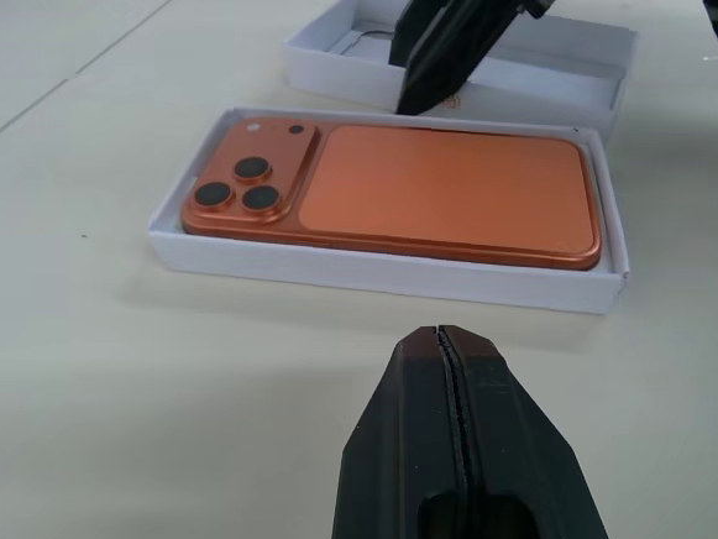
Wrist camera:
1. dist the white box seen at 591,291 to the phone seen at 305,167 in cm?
12.1
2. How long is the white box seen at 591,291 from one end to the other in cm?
17.9
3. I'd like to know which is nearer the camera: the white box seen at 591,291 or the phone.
white box
